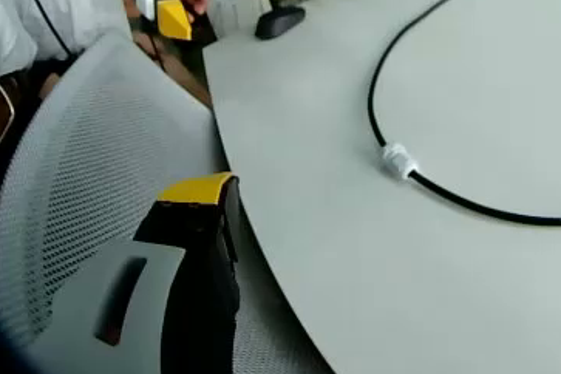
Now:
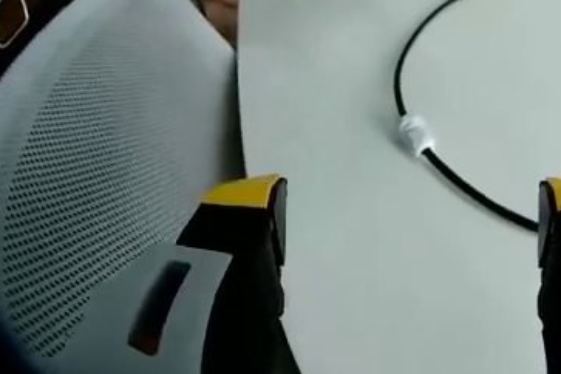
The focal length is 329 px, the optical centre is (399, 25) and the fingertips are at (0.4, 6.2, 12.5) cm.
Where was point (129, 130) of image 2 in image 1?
[134, 206]
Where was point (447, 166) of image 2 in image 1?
[434, 183]
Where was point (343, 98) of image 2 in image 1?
[324, 138]
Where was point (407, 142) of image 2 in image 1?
[392, 168]
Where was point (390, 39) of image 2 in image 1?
[356, 74]
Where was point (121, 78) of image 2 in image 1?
[114, 156]
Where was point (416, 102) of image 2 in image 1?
[393, 130]
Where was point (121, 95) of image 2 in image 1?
[118, 173]
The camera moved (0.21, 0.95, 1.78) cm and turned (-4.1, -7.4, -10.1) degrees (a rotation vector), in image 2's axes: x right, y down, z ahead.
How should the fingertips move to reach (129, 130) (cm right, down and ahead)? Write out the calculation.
Match in image 1: (134, 206)
Lens distortion: too large to triangulate
Estimated depth ≈ 16.5 cm
Right of the camera ≈ -19.2 cm
Down from the camera ≈ 7.5 cm
Offset = (right, down, depth) - fingertips = (-19.2, 7.5, 16.5) - (0.4, 6.2, 12.5) = (-19.6, 1.3, 4.0) cm
Between the fingers? no
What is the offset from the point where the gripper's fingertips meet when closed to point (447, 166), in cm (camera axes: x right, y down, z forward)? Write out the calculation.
Match in image 1: (434, 183)
Lens distortion: too large to triangulate
Estimated depth ≈ 21.1 cm
Right of the camera ≈ 3.3 cm
Down from the camera ≈ 9.7 cm
Offset = (right, down, depth) - fingertips = (3.3, 9.7, 21.1) - (0.4, 6.2, 12.5) = (2.9, 3.5, 8.6) cm
Between the fingers? no
